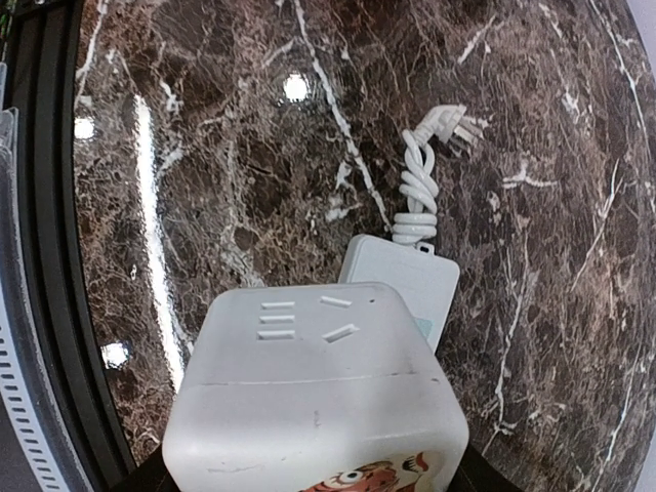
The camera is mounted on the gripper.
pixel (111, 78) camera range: 219 millimetres.
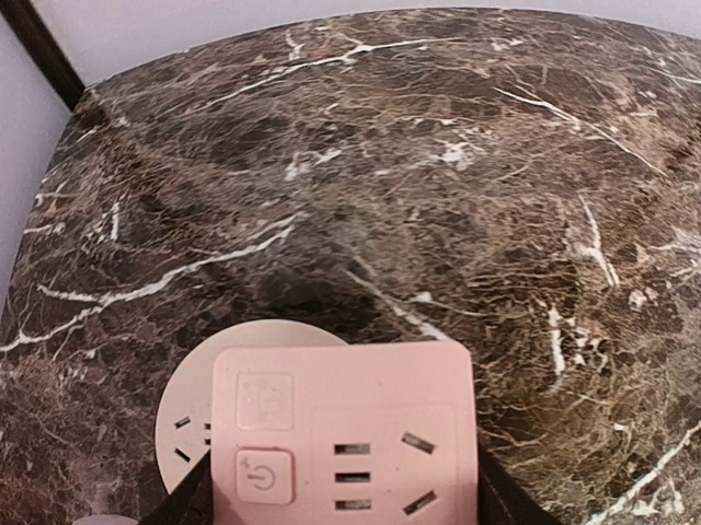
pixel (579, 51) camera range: 308 millimetres.
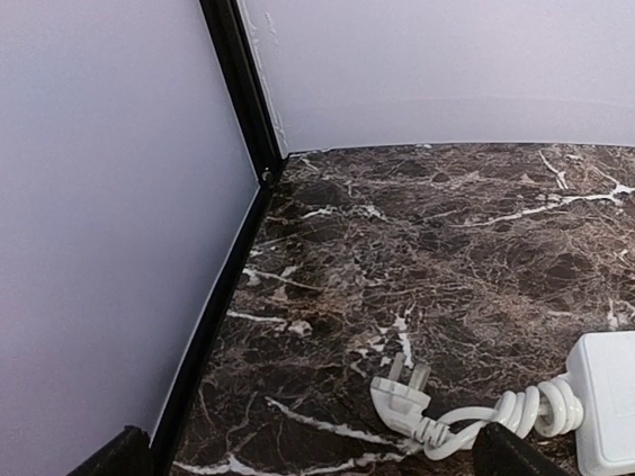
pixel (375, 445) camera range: 190 millimetres.
